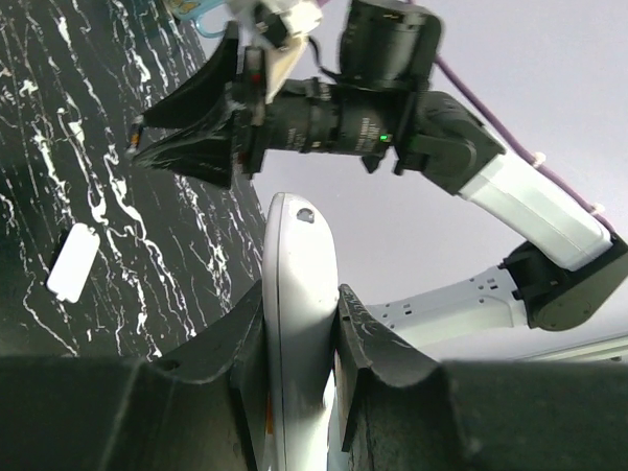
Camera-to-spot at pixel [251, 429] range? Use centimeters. 8.8 centimetres
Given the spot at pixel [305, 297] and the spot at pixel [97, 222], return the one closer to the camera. the spot at pixel [305, 297]
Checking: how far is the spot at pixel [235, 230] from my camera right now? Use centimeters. 62.7 centimetres
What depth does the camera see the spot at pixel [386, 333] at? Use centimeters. 9.6 centimetres
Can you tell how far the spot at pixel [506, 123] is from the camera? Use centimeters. 74.7 centimetres
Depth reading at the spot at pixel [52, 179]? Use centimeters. 31.1 centimetres
